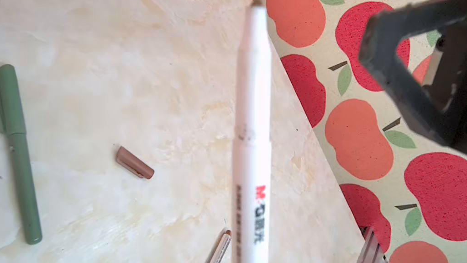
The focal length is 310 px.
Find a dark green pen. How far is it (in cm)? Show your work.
Location: (5, 87)
Endpoints: (1, 66), (30, 244)
Size in the image = sqrt((30 - 1)^2 + (244 - 66)^2) = 180 px
True size ≈ 13.5 cm
Distance from the camera = focal length * true size / size in the image = 310 * 13.5 / 180 = 23.2 cm
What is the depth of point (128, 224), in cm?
29.0
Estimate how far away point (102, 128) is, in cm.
30.9
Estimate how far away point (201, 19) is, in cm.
53.0
